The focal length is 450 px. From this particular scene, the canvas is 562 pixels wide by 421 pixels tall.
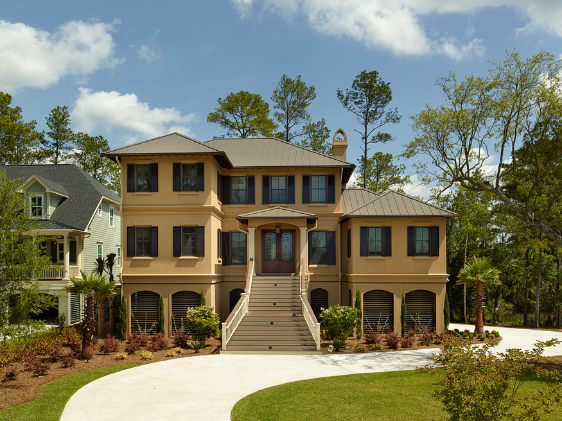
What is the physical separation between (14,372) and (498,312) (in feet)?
108

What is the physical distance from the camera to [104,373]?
1451 cm

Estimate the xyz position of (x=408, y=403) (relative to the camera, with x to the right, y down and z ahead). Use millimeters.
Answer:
(3064, 4641, 10830)

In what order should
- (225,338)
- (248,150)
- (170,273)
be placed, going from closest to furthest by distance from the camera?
(225,338)
(170,273)
(248,150)

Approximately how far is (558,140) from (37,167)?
106ft

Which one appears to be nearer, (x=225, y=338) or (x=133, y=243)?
(x=225, y=338)

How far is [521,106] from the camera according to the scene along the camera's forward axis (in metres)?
17.0

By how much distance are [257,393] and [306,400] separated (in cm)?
139

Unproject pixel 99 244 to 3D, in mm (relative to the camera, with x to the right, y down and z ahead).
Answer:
(-12309, 2327, 30990)

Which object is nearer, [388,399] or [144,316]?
[388,399]

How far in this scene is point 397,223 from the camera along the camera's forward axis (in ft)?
73.6

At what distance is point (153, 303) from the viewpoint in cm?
2189

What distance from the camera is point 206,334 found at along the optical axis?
1893 centimetres

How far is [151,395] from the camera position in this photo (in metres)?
11.7

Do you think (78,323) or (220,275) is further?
(78,323)

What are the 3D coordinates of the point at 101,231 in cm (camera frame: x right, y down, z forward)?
(-1225, 147, 3129)

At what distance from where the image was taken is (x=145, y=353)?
16.7m

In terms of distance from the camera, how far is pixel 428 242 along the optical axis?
22405mm

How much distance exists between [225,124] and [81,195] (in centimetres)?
1366

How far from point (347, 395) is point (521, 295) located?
30752mm

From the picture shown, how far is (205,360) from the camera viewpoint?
16159 millimetres

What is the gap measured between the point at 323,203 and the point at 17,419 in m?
16.9

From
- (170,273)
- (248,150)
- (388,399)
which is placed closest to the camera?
(388,399)
